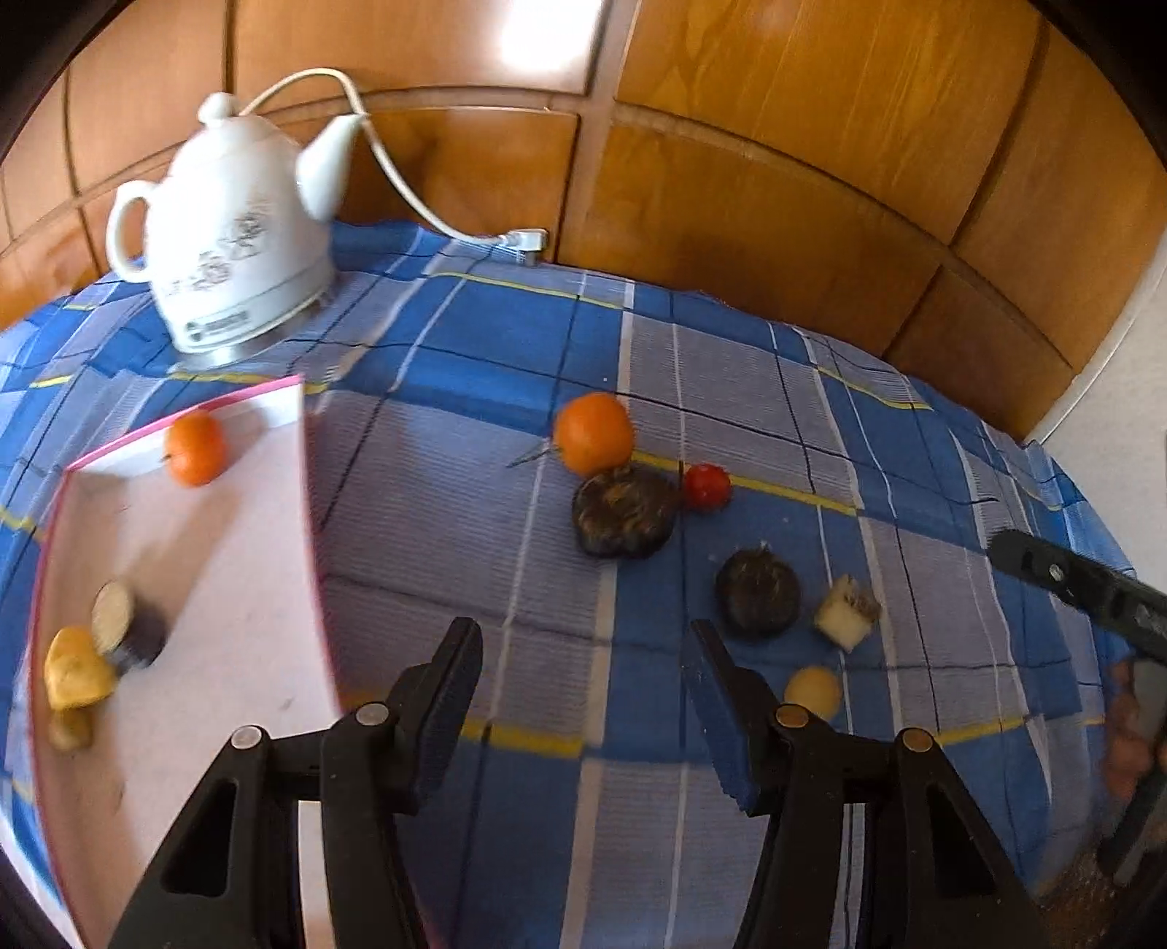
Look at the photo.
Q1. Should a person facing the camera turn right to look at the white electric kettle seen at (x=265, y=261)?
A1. yes

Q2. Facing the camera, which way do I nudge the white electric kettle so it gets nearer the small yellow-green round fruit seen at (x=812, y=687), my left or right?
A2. left

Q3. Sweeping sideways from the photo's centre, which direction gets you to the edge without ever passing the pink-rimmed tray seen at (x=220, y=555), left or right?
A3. right

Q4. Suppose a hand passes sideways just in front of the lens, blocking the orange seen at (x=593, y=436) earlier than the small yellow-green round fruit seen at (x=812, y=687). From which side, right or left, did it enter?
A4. left

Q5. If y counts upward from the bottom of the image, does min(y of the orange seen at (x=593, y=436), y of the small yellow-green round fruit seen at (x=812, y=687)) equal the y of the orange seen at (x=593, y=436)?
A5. no

